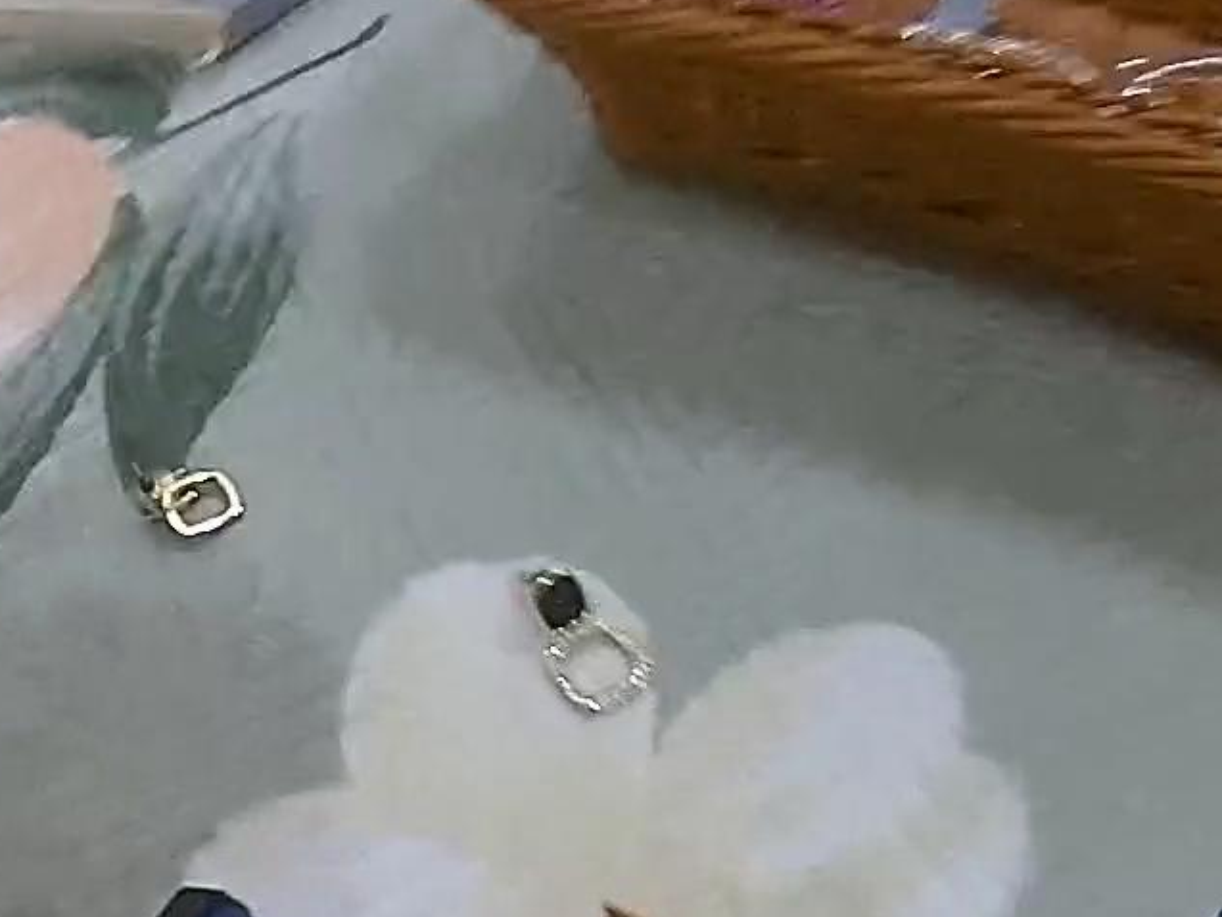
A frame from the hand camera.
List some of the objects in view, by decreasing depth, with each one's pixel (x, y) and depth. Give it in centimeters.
- silver earring: [192, 503]; 21.3 cm
- silver earring: [595, 664]; 19.3 cm

